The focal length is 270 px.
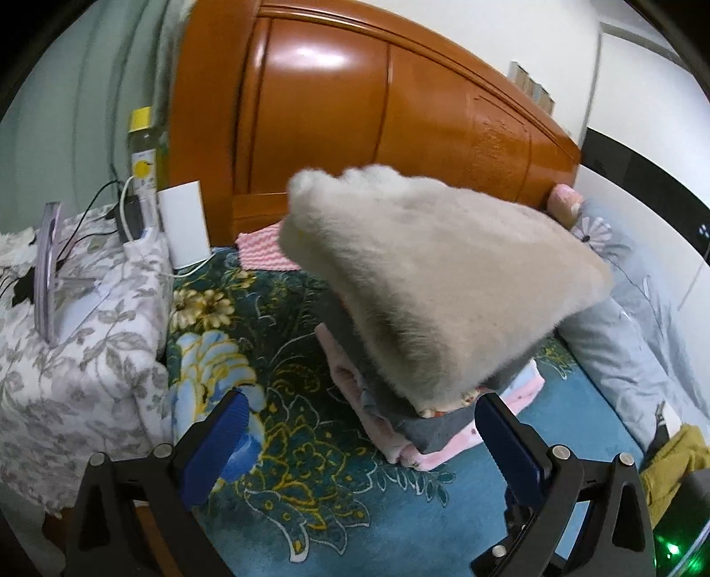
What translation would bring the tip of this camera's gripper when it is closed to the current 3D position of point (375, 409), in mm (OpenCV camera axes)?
(16, 58, 114)

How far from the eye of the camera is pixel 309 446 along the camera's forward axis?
0.813ft

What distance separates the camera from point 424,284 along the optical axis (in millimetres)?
95

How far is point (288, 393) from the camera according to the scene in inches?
11.40

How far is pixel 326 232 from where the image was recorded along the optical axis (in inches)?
4.83

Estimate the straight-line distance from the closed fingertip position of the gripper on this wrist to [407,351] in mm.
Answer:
47

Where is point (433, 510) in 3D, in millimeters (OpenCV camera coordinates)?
(78, 210, 222)

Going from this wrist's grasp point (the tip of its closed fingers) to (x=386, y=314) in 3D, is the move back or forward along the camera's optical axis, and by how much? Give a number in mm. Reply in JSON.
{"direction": "back", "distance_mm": 33}

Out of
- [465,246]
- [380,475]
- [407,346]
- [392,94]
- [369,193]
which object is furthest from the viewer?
[392,94]

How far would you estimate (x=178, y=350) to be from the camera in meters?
0.293

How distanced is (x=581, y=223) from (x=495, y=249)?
103.6 cm

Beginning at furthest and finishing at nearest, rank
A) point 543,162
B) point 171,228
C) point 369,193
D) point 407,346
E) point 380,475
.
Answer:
point 543,162 → point 171,228 → point 380,475 → point 369,193 → point 407,346

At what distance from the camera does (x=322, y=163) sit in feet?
1.564

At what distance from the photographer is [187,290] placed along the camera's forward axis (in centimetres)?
37.1

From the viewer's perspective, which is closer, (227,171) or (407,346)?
(407,346)

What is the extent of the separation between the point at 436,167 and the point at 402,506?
2.249 feet

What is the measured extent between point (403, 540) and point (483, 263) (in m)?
0.256

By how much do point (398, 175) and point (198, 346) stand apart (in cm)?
30.1

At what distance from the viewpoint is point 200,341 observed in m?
0.309

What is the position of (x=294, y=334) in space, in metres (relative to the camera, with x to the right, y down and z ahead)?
(-0.086, 0.032, 0.356)

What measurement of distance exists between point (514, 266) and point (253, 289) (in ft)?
1.249

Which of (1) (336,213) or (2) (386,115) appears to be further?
(2) (386,115)

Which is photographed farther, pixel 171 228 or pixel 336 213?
pixel 171 228

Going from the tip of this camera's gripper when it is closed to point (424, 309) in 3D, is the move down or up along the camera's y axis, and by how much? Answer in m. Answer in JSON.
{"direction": "up", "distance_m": 0.035}

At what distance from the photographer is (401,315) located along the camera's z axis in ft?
0.302

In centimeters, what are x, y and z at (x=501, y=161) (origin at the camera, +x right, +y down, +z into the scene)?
(44.4, -46.5, 66.9)

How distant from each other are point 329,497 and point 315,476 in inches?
0.99
